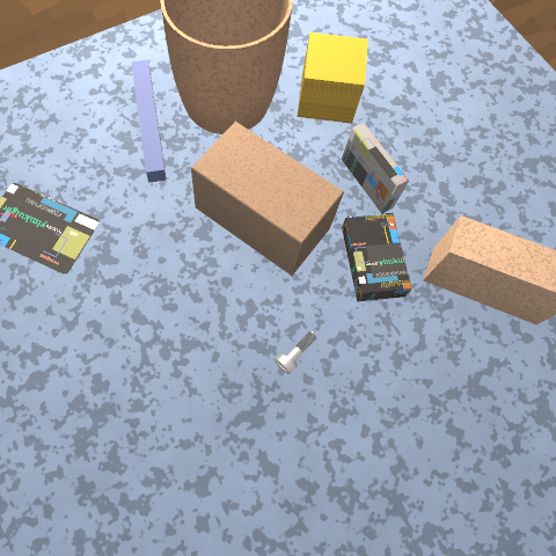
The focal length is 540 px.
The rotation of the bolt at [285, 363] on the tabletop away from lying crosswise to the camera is 47°.
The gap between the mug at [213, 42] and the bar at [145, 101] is 23 mm.
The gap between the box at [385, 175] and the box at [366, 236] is 8 mm.
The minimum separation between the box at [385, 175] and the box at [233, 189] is 46 mm.
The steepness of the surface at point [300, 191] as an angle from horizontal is 0°.
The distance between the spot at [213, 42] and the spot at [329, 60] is 108 mm.
